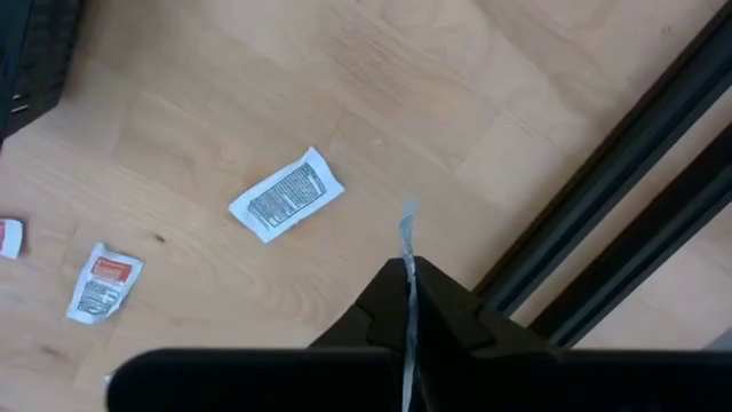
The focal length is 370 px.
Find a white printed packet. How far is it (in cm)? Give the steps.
Location: (110, 272)
Opposite edges: (80, 275), (123, 299)
Apparent size = sqrt((123 - 80)^2 + (299 - 275)^2) = 49 px
Actual size ≈ 3.0 cm
Depth = focal length * actual size / apparent size = 370 * 3.0 / 49 = 22.7 cm
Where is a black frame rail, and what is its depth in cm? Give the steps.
Location: (694, 80)
Opposite edges: (601, 146), (638, 180)
Apparent size = sqrt((638 - 601)^2 + (180 - 146)^2) = 50 px
Actual size ≈ 2.6 cm
Depth = focal length * actual size / apparent size = 370 * 2.6 / 50 = 19.2 cm
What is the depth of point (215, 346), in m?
0.261
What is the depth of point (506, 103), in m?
0.200
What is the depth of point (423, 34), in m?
0.186
